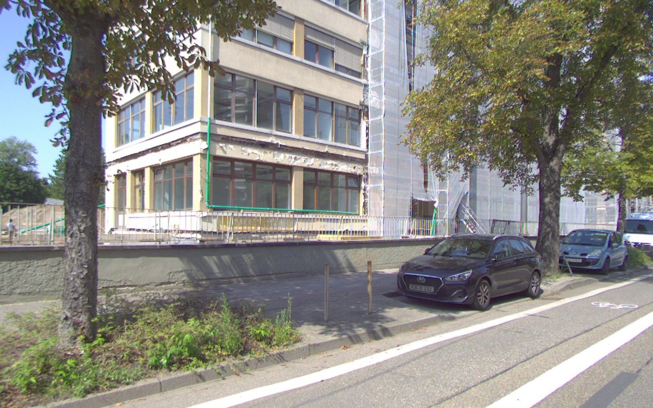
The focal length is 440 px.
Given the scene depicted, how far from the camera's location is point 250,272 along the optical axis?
10.8 metres

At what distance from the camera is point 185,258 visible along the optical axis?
955cm

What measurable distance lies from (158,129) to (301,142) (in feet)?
27.1

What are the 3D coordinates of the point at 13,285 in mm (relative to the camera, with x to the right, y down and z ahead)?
(-5515, 1366, 7208)

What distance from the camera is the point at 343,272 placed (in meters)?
13.1

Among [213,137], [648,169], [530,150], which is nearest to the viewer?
[530,150]

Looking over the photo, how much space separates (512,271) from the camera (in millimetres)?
9865

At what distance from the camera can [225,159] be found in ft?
69.5

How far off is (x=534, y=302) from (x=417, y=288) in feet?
8.87

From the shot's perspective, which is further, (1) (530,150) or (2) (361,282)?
(1) (530,150)

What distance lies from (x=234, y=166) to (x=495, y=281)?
17.0 m

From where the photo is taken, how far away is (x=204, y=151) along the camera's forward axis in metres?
20.1

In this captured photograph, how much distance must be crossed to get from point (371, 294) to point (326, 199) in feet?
71.3

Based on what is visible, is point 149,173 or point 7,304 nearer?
point 7,304

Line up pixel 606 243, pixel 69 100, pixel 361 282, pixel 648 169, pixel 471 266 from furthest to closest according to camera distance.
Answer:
pixel 648 169, pixel 606 243, pixel 361 282, pixel 471 266, pixel 69 100

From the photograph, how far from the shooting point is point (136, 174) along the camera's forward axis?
26.2m

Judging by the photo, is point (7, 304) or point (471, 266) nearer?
point (7, 304)

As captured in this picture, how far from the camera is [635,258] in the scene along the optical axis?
20124mm

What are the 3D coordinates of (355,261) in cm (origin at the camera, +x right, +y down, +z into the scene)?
(89, 172, 1371)

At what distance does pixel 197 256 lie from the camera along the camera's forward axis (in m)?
9.79

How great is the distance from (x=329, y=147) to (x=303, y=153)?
202 cm

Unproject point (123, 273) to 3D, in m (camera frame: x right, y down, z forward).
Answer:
(-4.14, 1.36, 8.58)

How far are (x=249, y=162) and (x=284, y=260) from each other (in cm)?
1210
